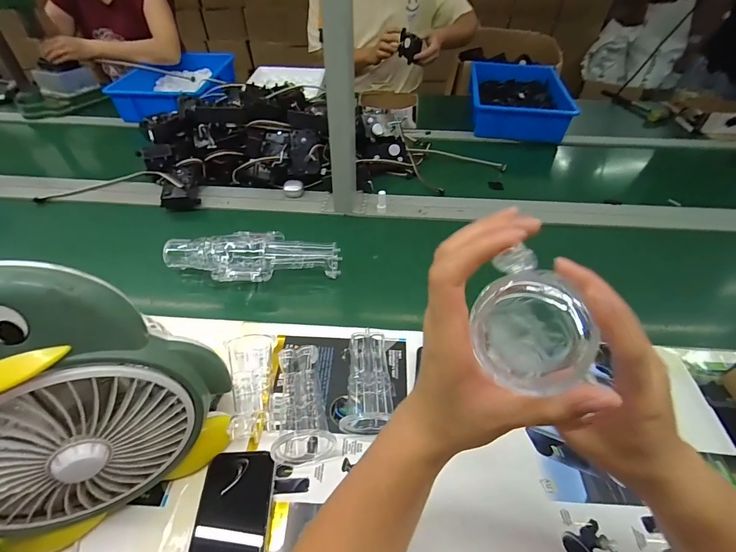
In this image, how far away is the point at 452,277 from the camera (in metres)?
0.18

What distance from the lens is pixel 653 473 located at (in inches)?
9.18

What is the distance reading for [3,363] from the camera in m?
0.25

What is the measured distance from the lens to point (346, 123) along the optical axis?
0.65 meters

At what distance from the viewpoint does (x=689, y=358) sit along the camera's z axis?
0.56 meters

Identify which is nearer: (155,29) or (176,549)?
(176,549)

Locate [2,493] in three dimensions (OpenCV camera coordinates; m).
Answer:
(-0.314, 0.187, 0.314)

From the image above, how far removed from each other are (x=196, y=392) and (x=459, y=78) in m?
1.43

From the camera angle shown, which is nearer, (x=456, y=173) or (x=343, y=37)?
(x=343, y=37)

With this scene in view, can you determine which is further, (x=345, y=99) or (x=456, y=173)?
(x=456, y=173)

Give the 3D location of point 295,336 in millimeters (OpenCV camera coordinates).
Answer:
(-109, 92, 554)

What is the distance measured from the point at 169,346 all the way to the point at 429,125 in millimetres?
1561

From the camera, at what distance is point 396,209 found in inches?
32.26

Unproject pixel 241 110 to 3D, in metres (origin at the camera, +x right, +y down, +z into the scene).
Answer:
(-0.282, -0.369, 0.812)

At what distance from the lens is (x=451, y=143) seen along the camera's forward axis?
125.6 centimetres

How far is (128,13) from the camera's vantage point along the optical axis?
129.2 cm

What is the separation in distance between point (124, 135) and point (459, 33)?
50.96 inches

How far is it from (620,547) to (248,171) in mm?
902

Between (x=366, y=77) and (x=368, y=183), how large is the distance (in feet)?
2.70

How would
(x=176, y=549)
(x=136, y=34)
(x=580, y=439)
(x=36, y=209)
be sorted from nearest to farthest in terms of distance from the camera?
(x=580, y=439)
(x=176, y=549)
(x=36, y=209)
(x=136, y=34)

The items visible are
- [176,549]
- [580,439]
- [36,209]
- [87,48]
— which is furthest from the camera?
[87,48]

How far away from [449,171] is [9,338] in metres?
1.10

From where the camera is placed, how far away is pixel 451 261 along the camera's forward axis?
0.18 meters
